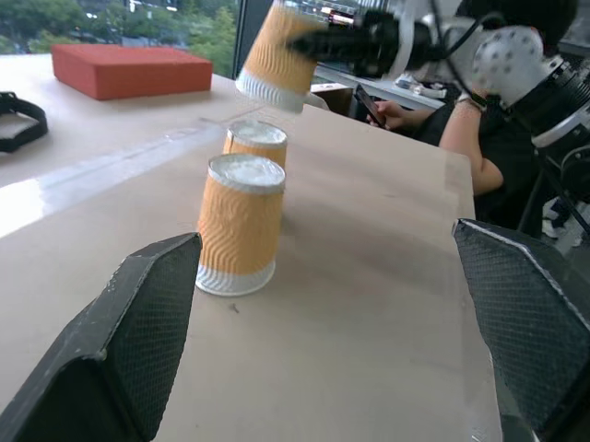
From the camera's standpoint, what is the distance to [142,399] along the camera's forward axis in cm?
6.5

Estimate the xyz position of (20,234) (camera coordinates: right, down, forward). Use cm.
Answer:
(-20.0, 0.9, 26.1)

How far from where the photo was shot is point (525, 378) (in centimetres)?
7.1

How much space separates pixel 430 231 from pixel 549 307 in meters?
0.356

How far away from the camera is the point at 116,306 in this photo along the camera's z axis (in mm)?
63

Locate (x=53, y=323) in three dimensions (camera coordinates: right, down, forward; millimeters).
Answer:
(-139, 58, 206)

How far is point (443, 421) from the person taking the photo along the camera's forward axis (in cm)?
20.9

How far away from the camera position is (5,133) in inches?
14.83

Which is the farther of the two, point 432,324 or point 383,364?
point 432,324

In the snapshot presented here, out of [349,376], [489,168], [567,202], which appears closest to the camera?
[349,376]

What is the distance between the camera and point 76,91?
53.1cm

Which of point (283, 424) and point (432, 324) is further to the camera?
point (432, 324)

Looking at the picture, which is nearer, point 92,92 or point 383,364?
point 383,364

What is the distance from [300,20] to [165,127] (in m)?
0.262

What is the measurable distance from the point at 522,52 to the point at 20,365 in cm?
42.7

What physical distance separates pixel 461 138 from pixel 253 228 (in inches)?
28.13

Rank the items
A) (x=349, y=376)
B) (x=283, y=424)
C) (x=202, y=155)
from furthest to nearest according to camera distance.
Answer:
(x=202, y=155), (x=349, y=376), (x=283, y=424)

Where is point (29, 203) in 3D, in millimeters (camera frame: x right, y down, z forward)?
(-218, -16, 295)

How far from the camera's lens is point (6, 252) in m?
0.243

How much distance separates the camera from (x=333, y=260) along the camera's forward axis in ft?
1.050

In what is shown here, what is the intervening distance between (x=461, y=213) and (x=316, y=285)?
27.1cm

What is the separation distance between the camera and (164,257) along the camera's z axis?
0.077m

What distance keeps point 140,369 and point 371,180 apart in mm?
452
